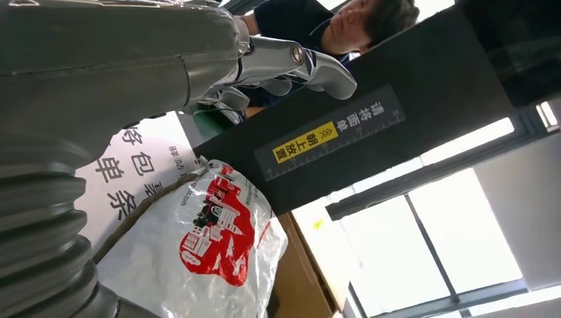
**am i right that the spot at (473, 82) is further from camera than the spot at (531, 265)**
No.

**What's the distance from my viewpoint to the spot at (391, 84) in meters?**
0.343 metres.

**What depth would a depth sensor at the camera report for the spot at (444, 189) in meters?**
2.939 metres.

**What's the distance to the spot at (260, 152) from the camera position in meters?**
0.401 metres.

**What is the depth value of the spot at (509, 212) in meters?**
2.789 metres.

**Report the point-to-point distance between the spot at (509, 212) and the spot at (531, 265). In meters, please.**
0.572 metres.

